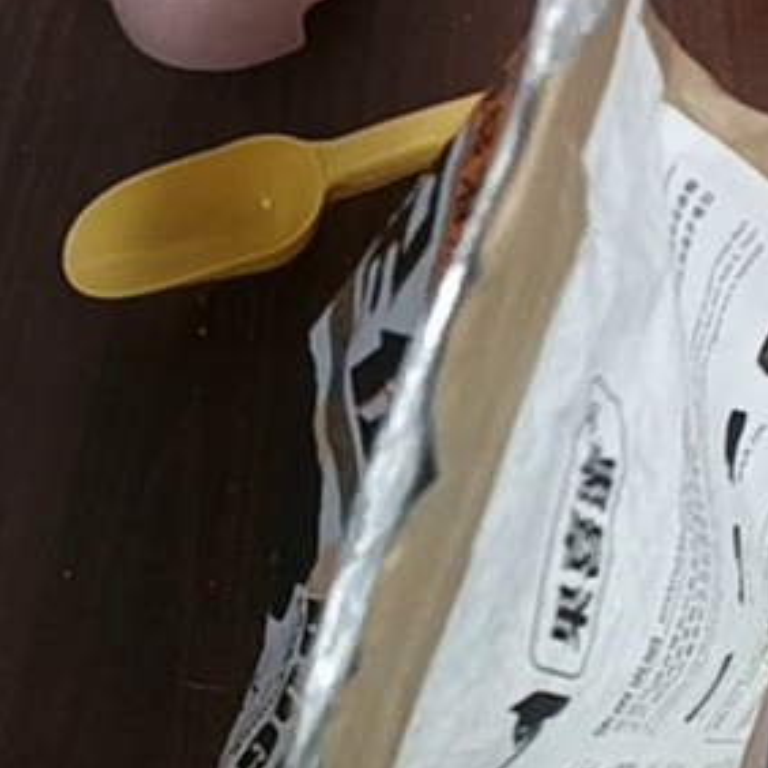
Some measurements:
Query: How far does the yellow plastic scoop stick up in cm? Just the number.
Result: 5.0
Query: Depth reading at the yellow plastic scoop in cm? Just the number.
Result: 40.7
